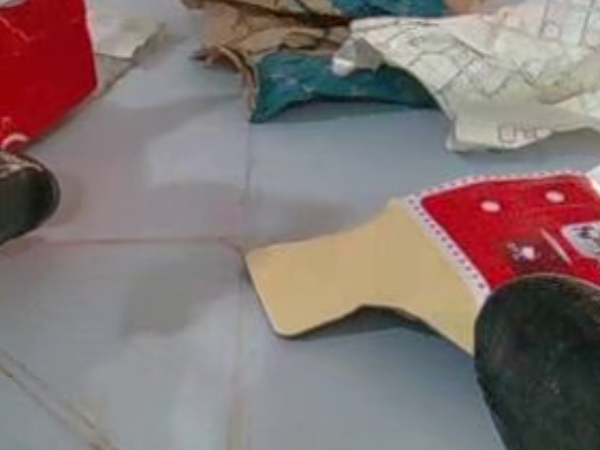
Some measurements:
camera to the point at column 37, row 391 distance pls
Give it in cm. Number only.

21.2

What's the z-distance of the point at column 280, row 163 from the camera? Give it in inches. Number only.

12.9

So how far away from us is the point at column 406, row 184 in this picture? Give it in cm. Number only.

32.1

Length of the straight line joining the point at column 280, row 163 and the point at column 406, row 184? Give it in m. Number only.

0.046

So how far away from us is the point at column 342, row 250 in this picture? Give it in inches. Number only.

10.5

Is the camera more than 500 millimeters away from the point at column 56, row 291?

Nope

